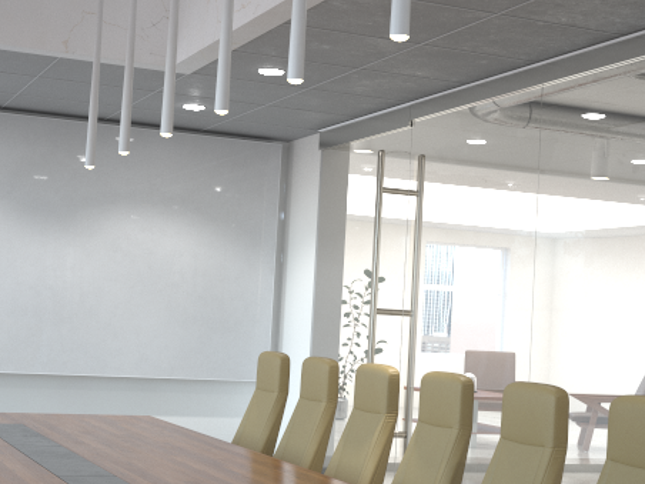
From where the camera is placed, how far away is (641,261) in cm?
763

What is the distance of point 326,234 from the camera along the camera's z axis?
12211 millimetres

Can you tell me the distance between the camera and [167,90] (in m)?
7.22

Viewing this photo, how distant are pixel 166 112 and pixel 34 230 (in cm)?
534

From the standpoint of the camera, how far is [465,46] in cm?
844

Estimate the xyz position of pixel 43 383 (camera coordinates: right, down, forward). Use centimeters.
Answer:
(-272, 138, 1236)

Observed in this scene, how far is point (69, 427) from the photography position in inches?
303

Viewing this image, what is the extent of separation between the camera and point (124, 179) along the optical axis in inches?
494

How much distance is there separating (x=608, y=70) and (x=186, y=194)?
225 inches

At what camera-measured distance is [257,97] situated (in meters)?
10.9

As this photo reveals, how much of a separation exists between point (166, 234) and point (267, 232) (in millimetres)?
1080

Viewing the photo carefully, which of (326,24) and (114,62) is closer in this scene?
(326,24)

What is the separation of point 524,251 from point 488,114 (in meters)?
1.20

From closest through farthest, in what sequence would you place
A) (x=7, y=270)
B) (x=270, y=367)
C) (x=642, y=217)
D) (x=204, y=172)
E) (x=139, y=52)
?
(x=642, y=217) < (x=270, y=367) < (x=139, y=52) < (x=7, y=270) < (x=204, y=172)

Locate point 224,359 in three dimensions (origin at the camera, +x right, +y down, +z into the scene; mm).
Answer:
(-992, 1190, 12868)

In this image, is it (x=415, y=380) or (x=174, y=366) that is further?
(x=174, y=366)

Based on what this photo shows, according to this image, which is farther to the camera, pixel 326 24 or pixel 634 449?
pixel 326 24

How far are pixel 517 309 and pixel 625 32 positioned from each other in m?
2.14

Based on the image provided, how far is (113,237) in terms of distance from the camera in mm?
12473

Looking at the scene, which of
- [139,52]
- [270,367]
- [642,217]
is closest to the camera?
[642,217]

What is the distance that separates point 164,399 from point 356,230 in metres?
2.84

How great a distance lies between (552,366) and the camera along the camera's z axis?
8.43m

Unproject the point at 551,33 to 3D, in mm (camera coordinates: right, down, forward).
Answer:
(1441, -1310, 7945)
